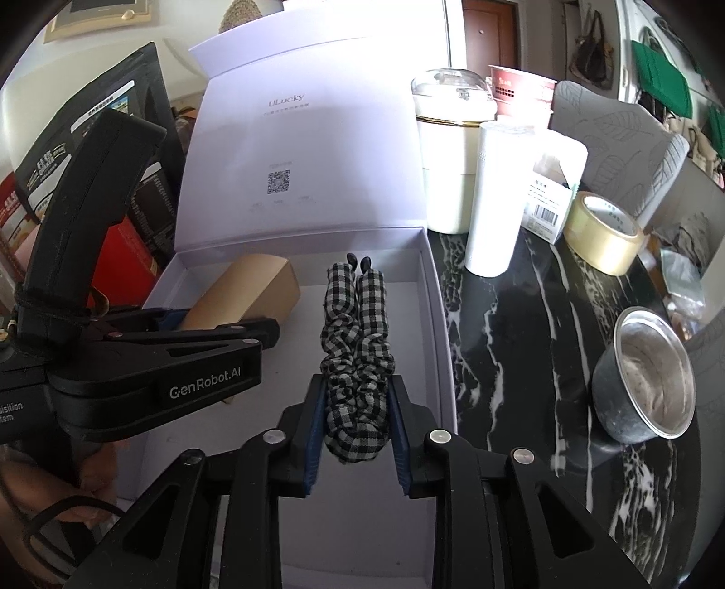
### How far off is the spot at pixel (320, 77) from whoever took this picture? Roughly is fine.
Roughly 19 cm

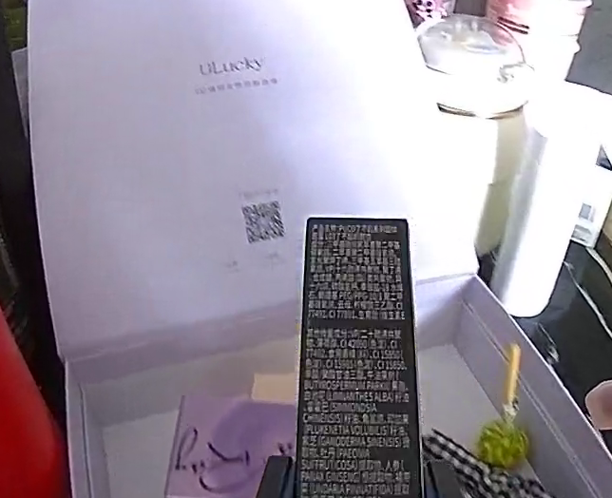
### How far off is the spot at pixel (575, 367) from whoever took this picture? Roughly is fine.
Roughly 33 cm

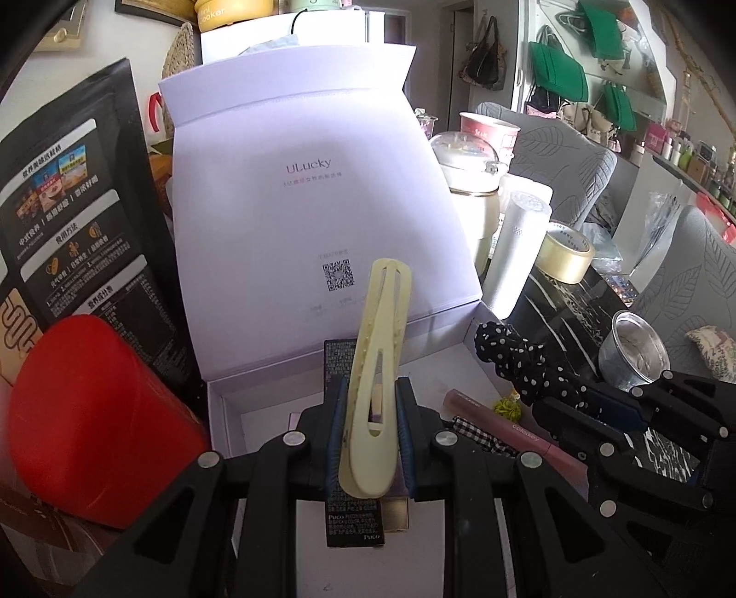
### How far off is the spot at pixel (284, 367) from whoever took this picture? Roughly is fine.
Roughly 18 cm

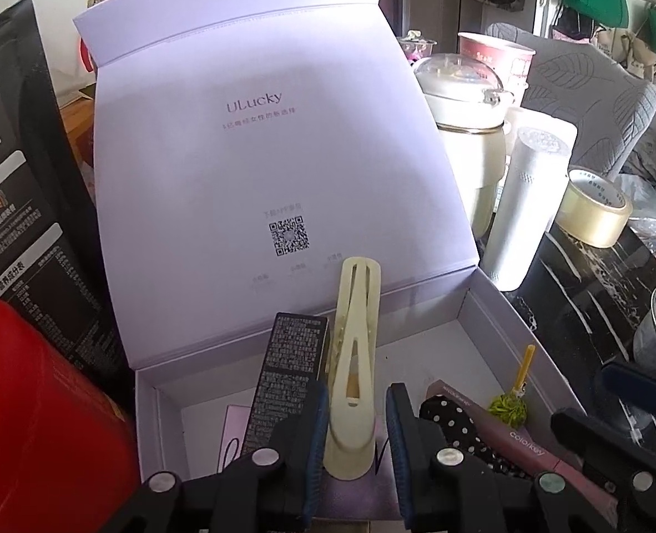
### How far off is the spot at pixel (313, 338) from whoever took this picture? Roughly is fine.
Roughly 15 cm

